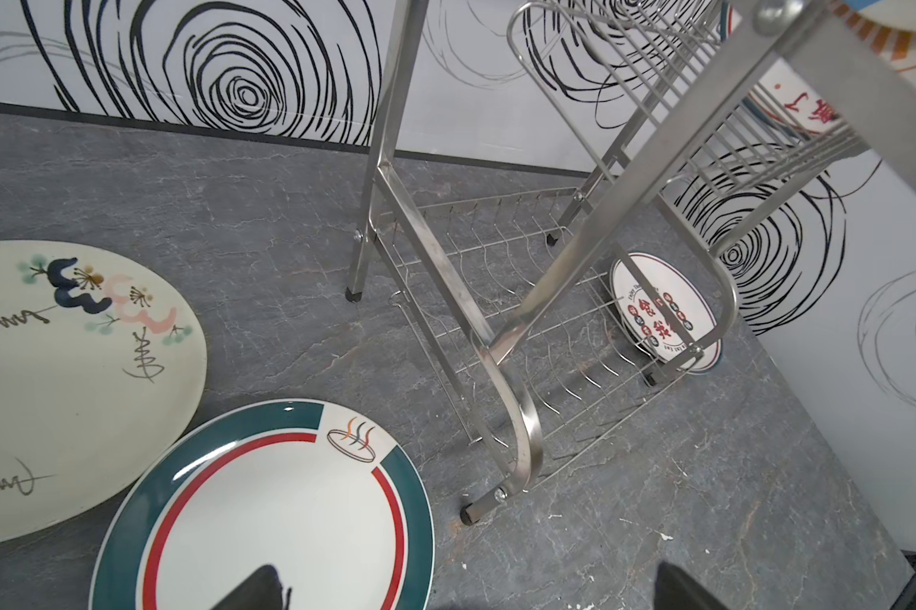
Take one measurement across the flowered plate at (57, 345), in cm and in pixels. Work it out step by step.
Actual size ~ 19.3 cm
Edges: (55, 242), (55, 523)
Apparent size = 523 - 242 = 281 px
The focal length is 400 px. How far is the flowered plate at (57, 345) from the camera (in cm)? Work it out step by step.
Depth = focal length * actual size / apparent size = 400 * 19.3 / 281 = 27.5 cm
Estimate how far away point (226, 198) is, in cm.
39.8
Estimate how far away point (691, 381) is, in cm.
55.5
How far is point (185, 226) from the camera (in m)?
0.367
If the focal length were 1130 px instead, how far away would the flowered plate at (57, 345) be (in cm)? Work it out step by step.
Depth = focal length * actual size / apparent size = 1130 * 19.3 / 281 = 77.6 cm
